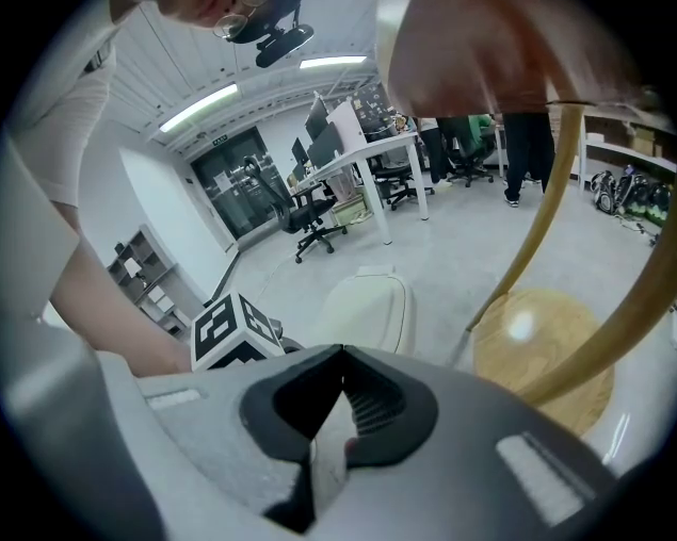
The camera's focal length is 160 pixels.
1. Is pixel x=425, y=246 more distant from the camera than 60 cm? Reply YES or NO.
YES
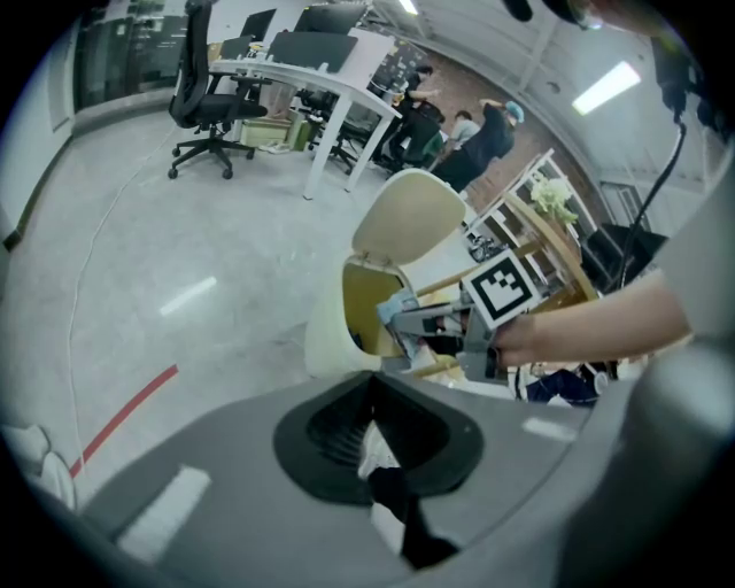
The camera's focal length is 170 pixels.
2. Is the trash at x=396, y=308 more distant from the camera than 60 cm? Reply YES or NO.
NO
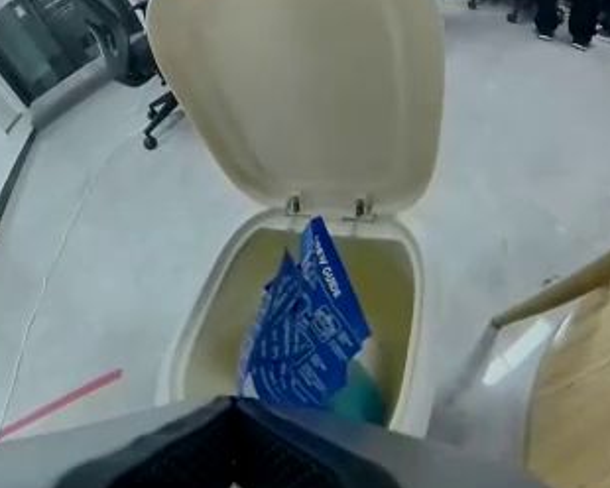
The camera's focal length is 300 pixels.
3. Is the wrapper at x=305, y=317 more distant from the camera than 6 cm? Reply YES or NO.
YES
